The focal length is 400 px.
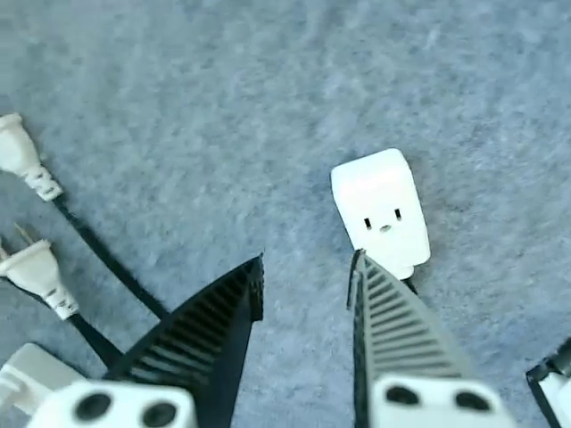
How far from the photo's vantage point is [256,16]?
15.7cm

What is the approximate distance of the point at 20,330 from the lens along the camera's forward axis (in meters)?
0.226

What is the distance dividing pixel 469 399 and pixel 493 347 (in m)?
0.159

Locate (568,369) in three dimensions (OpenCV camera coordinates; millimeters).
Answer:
(146, 79, 206)

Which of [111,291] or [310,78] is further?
[111,291]

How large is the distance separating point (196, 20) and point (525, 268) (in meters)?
0.184

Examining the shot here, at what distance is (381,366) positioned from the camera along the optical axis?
0.084 m

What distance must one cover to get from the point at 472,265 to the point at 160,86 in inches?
6.47

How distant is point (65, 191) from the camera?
19.4cm

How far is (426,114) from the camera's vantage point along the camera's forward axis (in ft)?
0.549

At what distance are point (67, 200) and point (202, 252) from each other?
0.229 feet

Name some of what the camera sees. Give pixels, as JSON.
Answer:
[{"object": "white outlet socket", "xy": [381, 211]}]

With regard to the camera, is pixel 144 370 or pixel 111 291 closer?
pixel 144 370

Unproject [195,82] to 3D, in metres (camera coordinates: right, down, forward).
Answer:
(-0.038, -0.056, 0.169)

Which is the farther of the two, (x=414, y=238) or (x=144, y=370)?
(x=414, y=238)

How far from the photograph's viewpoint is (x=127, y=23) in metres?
0.162

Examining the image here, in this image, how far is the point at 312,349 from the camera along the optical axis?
0.711 feet

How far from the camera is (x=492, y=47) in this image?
15.5cm
